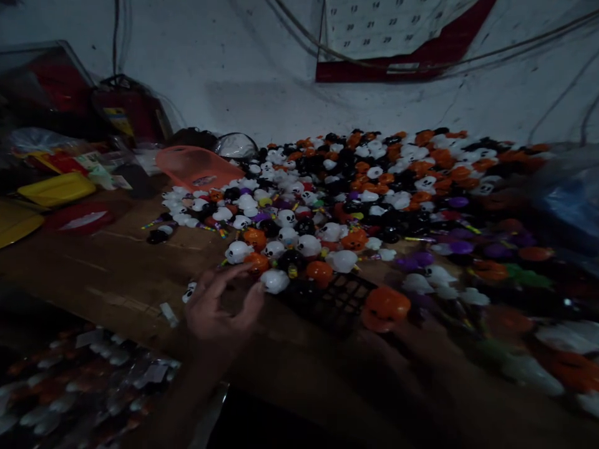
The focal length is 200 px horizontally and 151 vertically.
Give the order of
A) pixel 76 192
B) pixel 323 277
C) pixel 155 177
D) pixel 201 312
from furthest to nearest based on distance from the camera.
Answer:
1. pixel 155 177
2. pixel 76 192
3. pixel 323 277
4. pixel 201 312

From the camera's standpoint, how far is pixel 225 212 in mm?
410

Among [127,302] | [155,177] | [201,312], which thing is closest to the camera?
[201,312]

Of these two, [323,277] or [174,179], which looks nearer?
[323,277]

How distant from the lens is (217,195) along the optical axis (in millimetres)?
485

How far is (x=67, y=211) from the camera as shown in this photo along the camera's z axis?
47.2 centimetres

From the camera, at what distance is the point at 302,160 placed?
64.9 centimetres

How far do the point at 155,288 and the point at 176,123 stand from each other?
103.6cm

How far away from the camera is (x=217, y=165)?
2.273 feet

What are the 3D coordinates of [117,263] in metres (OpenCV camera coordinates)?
(-0.375, 0.107, 0.356)

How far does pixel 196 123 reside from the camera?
843mm

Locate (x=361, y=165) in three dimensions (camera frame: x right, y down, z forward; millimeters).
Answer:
(166, -216, 568)

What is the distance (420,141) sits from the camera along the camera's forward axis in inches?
23.49

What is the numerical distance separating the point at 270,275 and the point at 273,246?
61 millimetres

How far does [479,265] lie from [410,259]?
11.5 centimetres

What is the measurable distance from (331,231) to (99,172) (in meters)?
0.786

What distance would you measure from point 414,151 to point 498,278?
16.34 inches

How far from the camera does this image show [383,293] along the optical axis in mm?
195

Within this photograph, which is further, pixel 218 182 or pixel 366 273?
pixel 218 182

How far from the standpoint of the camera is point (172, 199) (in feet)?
1.651

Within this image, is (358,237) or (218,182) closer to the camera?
(358,237)

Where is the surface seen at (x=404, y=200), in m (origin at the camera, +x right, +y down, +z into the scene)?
(0.240, -0.075, 0.495)

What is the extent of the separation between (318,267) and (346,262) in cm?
3.9
